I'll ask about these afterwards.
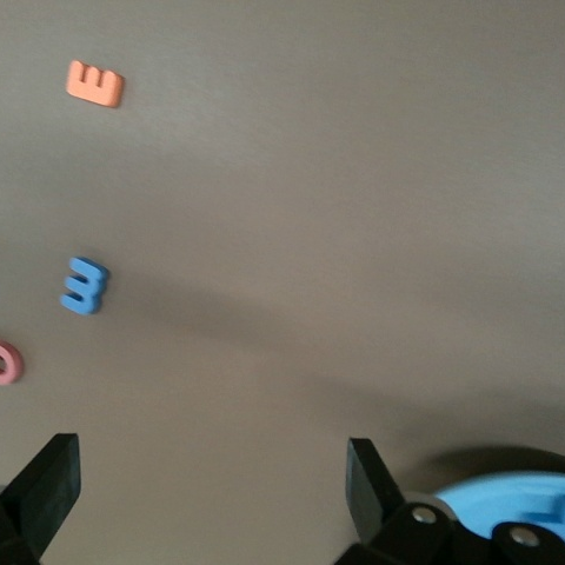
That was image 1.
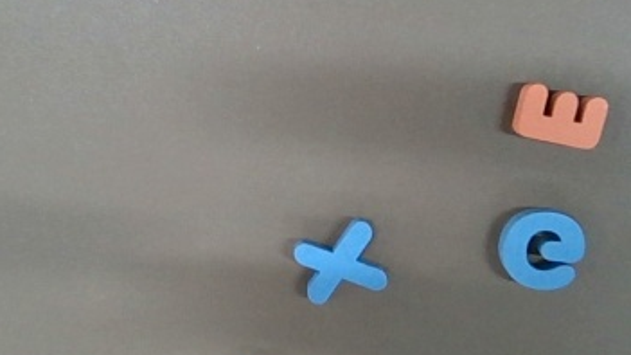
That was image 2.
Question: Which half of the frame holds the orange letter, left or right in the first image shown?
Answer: Left

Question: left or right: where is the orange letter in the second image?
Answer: Right

